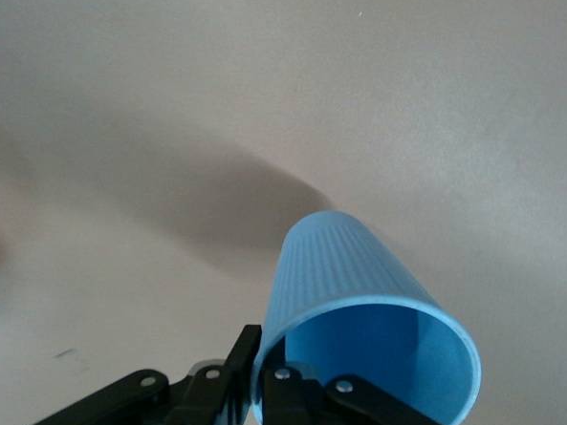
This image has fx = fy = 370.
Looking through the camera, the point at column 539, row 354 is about 290 millimeters away.
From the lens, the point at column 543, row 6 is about 210 millimeters away.
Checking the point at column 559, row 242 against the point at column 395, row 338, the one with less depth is the point at column 395, row 338.
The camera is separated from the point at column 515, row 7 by 210 millimeters.
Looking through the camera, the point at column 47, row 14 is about 214 millimeters away.
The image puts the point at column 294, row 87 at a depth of 226 millimeters.
